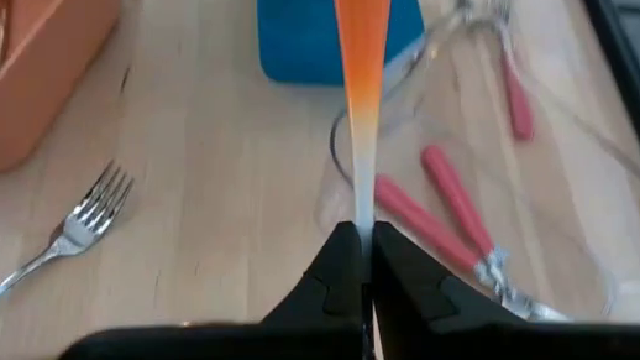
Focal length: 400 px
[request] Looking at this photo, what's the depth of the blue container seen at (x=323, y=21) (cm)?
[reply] 37.3 cm
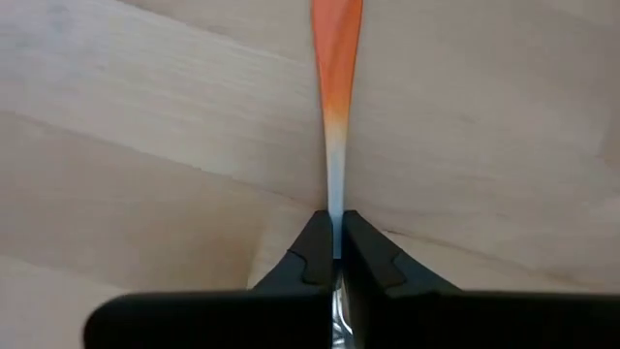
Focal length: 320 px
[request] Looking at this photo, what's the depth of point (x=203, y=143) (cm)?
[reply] 11.1 cm
